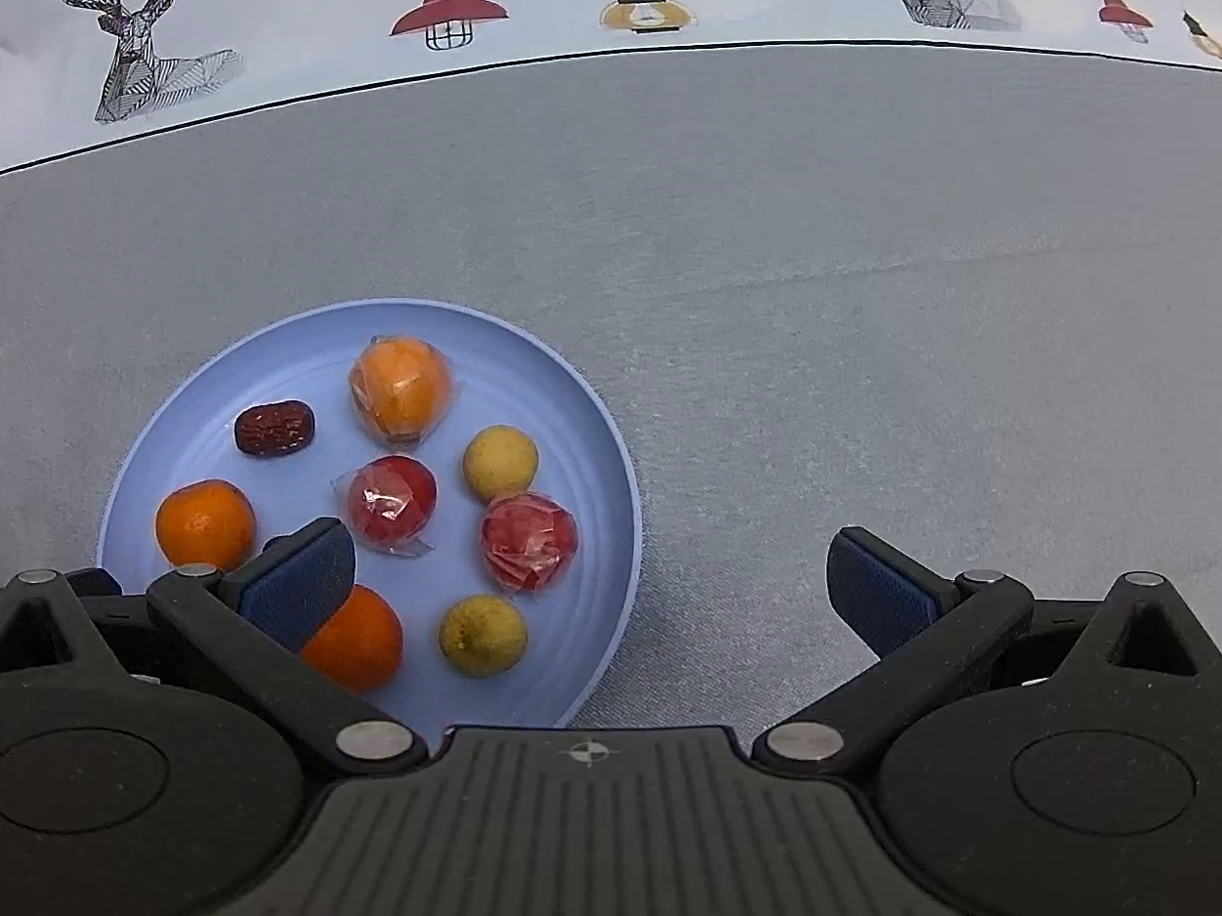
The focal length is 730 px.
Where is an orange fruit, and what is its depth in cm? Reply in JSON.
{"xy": [204, 520], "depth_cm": 22.2}
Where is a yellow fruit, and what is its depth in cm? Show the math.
Pixel: (502, 459)
Edge pixels: (463, 473), (536, 448)
Apparent size = √((536 − 463)² + (473 − 448)²) = 77 px
Real size ≈ 2.7 cm
Depth = focal length × real size ÷ apparent size = 730 × 2.7 ÷ 77 = 25.6 cm
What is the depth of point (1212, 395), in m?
0.27
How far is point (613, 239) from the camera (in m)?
0.34
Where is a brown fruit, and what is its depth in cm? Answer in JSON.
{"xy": [280, 428], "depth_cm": 26.0}
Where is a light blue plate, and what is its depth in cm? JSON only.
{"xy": [513, 379], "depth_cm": 27.5}
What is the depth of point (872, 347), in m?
0.29
